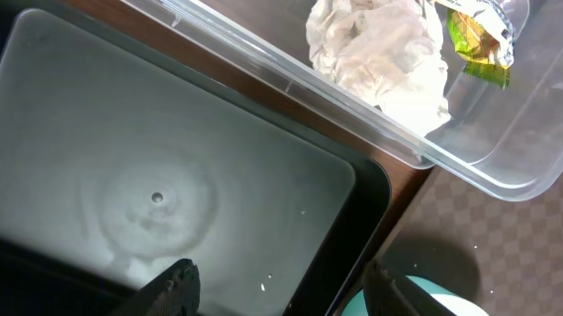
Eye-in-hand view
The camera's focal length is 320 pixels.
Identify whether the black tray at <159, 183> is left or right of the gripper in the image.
For the black tray at <159, 183>, it's left.
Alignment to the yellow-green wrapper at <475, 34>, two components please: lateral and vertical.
Move 4.6 inches to the right and 2.3 inches up.
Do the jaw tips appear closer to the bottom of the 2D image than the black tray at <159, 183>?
Yes.
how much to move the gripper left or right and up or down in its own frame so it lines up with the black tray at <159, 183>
The alignment correction needed for the black tray at <159, 183> in the gripper frame is 3.3 inches to the left and 1.7 inches down.
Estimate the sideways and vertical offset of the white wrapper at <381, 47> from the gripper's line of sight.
The offset is 2.1 inches to the right and 2.1 inches up.
